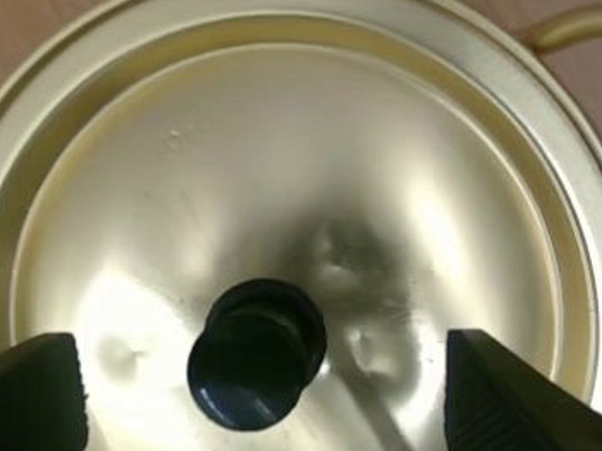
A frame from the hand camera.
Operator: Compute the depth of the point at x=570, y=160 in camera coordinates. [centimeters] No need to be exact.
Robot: 14 centimeters
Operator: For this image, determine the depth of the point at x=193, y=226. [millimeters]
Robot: 157 millimeters
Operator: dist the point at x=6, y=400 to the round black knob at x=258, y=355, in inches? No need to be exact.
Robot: 2 inches
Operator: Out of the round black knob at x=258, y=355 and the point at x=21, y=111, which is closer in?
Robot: The round black knob at x=258, y=355
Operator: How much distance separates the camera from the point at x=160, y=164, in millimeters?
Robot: 157 millimeters
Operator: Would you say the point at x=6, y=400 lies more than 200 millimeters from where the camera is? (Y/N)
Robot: N
